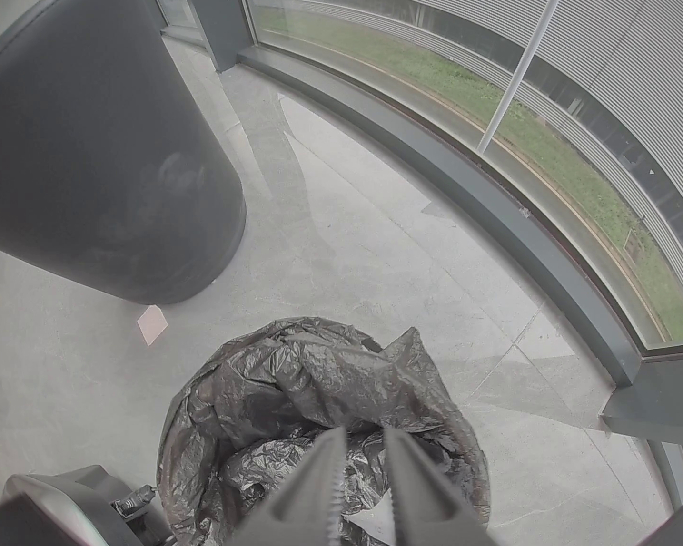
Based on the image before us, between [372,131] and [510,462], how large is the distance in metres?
0.699

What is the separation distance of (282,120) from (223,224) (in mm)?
368

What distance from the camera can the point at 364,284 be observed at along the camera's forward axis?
0.410m

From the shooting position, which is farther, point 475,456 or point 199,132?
point 199,132

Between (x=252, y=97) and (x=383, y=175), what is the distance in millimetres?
489

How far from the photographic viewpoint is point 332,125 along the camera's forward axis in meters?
0.550

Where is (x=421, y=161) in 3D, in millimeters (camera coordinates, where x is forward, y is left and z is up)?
(457, -155, 223)

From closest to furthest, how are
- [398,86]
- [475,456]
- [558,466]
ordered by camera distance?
1. [475,456]
2. [558,466]
3. [398,86]

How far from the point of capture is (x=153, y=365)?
15.13 inches

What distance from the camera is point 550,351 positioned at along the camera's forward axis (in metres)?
0.342

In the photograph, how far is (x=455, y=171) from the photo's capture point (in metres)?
0.427

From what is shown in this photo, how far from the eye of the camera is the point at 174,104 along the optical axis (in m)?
0.228

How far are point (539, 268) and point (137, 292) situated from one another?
2.171 ft

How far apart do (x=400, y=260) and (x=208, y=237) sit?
1.018 ft

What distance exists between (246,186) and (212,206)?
18.5 centimetres

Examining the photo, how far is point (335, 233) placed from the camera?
44.6cm

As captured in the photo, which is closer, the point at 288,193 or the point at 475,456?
the point at 475,456

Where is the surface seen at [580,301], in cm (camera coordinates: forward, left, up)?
(32.3, -42.5, -4.0)

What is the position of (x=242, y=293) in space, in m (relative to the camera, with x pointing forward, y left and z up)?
(0.419, 0.172, -0.034)

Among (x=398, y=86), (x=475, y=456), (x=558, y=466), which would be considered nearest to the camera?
(x=475, y=456)

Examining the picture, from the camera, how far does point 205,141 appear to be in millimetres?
304

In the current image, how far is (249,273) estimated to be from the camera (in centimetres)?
43.0
